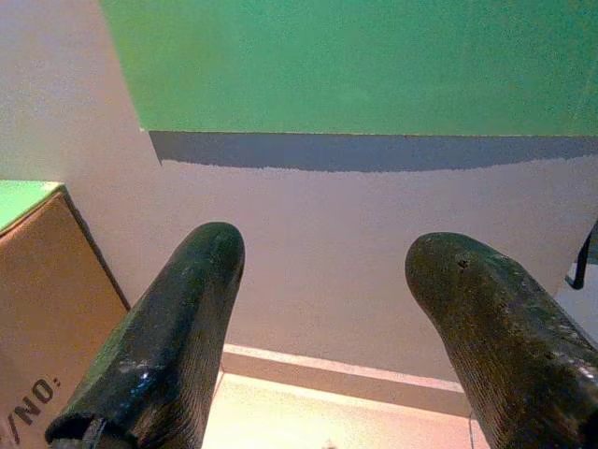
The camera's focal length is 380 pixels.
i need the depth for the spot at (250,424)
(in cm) Depth: 80.5 cm.
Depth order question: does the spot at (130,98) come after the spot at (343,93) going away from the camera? yes
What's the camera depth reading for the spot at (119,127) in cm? About 55.2 cm.
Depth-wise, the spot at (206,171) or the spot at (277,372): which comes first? It looks like the spot at (206,171) is nearer.
